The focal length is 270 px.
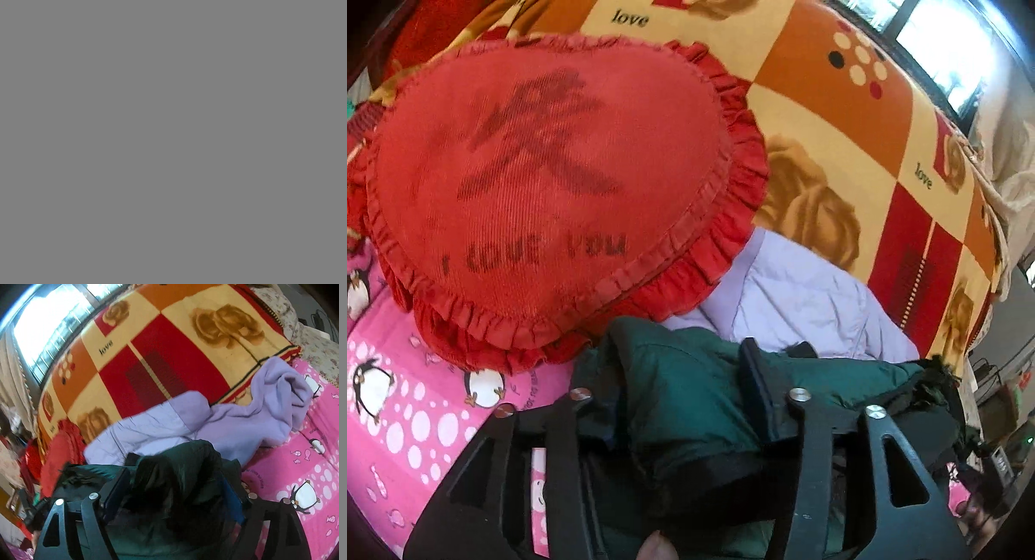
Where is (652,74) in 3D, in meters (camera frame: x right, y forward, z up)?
(-0.033, 0.193, 0.197)

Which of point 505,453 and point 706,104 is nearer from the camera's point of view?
point 505,453

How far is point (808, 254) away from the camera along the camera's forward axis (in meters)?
0.278

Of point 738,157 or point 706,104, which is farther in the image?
point 738,157

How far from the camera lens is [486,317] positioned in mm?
137

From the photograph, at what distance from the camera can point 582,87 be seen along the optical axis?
16.1 cm

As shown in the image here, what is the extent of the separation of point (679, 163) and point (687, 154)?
0.016 meters

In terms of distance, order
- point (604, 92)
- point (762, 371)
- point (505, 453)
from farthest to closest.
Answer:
point (604, 92) > point (762, 371) > point (505, 453)

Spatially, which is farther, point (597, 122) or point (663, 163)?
point (663, 163)

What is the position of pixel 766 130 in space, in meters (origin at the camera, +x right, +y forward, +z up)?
(0.098, 0.280, 0.188)

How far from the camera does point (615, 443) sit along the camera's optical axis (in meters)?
0.069

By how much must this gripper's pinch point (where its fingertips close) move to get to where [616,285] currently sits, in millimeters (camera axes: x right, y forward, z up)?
(-52, 59, 32)

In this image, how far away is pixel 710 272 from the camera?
24.5 centimetres

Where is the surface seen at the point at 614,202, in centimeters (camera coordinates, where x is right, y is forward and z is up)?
(-5.1, 17.4, 5.5)

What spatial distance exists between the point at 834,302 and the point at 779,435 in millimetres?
254

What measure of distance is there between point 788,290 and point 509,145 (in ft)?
0.930

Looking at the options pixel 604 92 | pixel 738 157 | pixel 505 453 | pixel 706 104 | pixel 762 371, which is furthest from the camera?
pixel 738 157

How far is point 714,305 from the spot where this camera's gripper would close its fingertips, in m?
0.125

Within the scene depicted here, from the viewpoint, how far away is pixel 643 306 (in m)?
0.222

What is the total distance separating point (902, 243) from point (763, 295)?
28.5cm

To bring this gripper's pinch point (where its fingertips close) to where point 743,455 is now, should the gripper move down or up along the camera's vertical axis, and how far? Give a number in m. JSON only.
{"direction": "down", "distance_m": 0.023}

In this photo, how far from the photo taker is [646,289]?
0.753ft

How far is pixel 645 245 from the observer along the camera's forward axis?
19.6 centimetres

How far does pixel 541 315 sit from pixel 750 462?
0.153 m

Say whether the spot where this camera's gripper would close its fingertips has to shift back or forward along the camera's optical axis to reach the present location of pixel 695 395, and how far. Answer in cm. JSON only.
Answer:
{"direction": "back", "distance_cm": 3.6}

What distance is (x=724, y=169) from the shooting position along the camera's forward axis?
9.69 inches

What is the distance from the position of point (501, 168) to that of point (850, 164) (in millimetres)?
391
